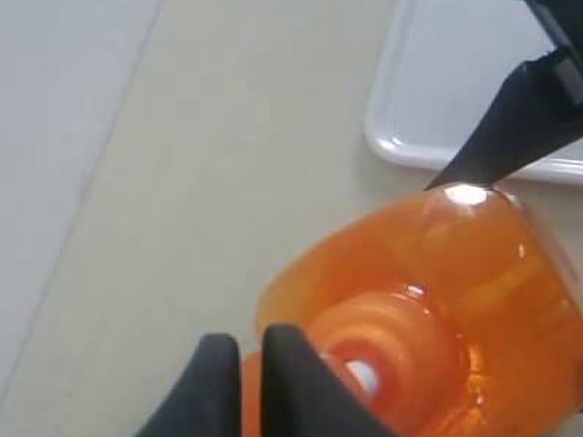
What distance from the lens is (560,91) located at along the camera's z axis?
0.220 metres

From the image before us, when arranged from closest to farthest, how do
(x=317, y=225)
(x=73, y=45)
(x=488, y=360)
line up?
(x=488, y=360) < (x=317, y=225) < (x=73, y=45)

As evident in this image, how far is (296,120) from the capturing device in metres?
0.435

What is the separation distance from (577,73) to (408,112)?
19.2 centimetres

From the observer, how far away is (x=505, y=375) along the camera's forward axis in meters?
0.200

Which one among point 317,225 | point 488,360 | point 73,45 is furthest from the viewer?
point 73,45

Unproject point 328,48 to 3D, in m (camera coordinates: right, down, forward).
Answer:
(0.023, -0.105, 0.450)

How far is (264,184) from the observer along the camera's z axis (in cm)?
42.4

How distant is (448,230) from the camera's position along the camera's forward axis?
20.7 centimetres

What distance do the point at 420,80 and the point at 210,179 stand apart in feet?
0.446

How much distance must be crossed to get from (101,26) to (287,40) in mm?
134

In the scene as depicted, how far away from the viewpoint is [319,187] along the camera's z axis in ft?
1.352

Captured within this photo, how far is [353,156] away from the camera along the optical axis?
41.4cm

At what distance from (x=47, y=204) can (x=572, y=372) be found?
333 mm

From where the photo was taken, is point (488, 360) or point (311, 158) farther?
point (311, 158)

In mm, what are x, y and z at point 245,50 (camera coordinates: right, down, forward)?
(-30, -110, 470)

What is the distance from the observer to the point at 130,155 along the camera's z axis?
0.465 m

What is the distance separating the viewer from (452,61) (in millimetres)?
413

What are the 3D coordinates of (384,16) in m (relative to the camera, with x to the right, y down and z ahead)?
(0.056, -0.123, 0.446)

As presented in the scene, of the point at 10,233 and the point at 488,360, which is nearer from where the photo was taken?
the point at 488,360

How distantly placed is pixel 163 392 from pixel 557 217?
0.731 ft

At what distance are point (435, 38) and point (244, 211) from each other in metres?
0.149

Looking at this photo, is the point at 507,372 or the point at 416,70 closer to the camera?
the point at 507,372
